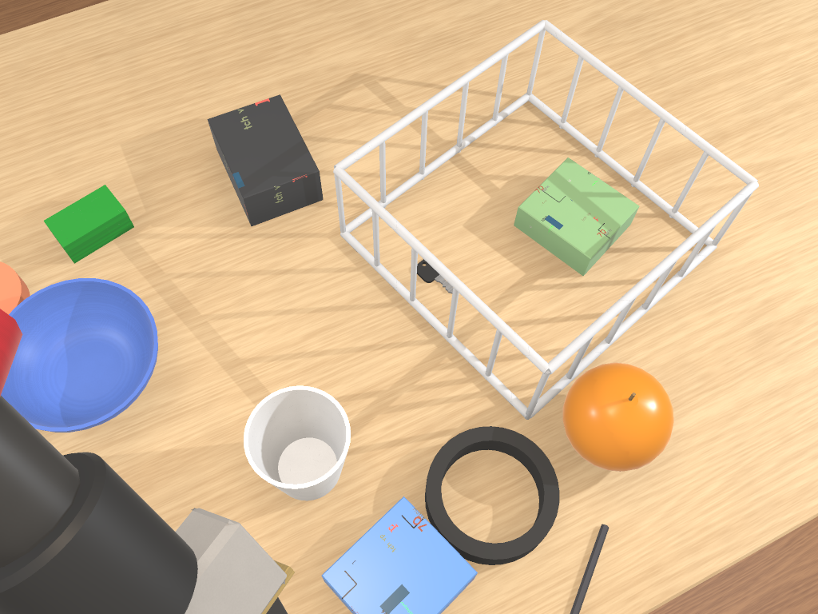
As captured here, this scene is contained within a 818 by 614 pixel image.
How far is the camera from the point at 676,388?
66.2cm

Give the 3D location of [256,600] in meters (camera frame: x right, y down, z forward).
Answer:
(-0.074, 0.141, 0.390)

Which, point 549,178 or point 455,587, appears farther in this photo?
point 549,178

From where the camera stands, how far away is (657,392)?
587 mm

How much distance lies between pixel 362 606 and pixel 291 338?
226 millimetres

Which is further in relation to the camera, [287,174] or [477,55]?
[477,55]

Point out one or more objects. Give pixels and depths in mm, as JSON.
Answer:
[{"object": "box", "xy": [575, 216], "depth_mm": 699}]

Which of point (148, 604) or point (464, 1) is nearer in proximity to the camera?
point (148, 604)

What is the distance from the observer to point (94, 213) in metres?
0.697

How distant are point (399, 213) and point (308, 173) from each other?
3.59 inches

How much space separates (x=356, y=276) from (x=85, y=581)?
0.422 meters

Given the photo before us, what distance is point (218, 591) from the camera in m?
0.374

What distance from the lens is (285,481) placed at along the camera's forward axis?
0.618 meters

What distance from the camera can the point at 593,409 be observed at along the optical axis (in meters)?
0.581

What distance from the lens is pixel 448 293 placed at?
2.290ft

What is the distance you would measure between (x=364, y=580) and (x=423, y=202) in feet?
1.112

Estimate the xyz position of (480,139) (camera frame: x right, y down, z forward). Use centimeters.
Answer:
(6.8, -16.0, 77.4)

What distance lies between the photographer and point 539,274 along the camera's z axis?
2.323ft
